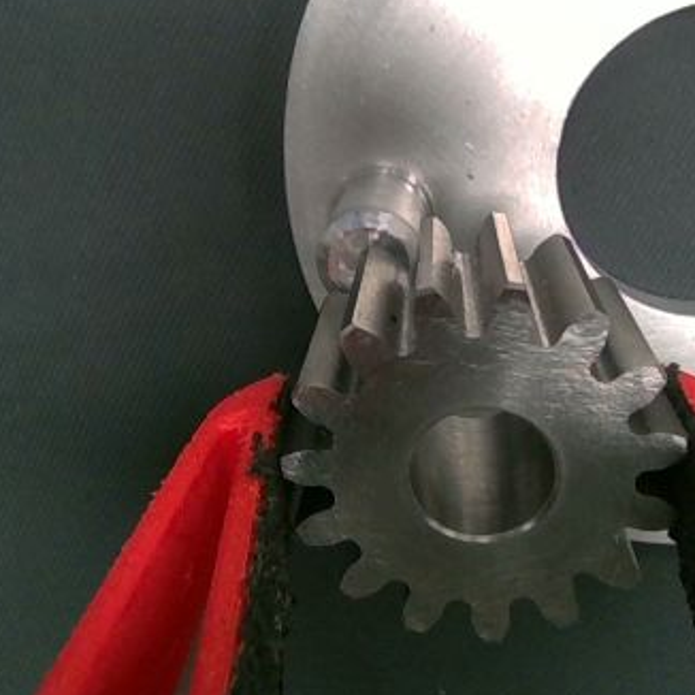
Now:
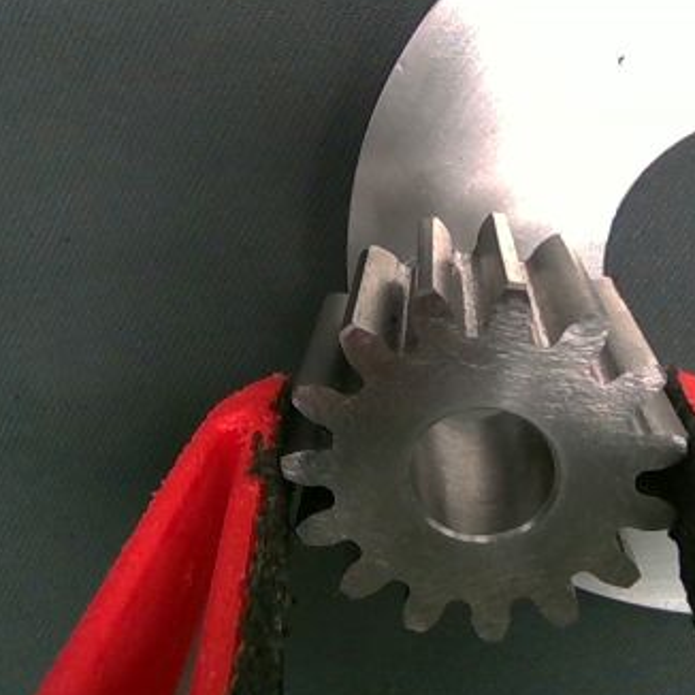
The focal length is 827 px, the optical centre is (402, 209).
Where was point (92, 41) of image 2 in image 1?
out of view
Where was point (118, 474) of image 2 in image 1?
[65, 420]
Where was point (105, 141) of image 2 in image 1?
[29, 65]
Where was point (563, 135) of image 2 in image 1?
[507, 32]
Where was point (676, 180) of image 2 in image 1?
[632, 79]
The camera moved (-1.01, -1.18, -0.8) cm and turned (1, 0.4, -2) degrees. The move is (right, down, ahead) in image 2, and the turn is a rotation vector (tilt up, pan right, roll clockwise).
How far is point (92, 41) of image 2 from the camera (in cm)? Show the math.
Same point in image 1: out of view, so can't triangulate
Depth by eye ≈ 14.0 cm
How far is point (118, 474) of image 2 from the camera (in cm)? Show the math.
Same point in image 1: (65, 420)
Lens distortion: small
Corrected for the turn = (65, 420) rotated by (-1, -0.4, 2) degrees = (49, 424)
Shift in x = 49 − 118 = -69 px
Pixels from centre = 49 − 402 = -353 px
Depth = (focal length × move right − pixels from centre × move ahead) / shift = (827 × (-1.01) − (-353) × (-0.8)) / (-69) = (-835.27 − 282.4) / (-69) = -1117.67 / (-69) = 16.2 cm
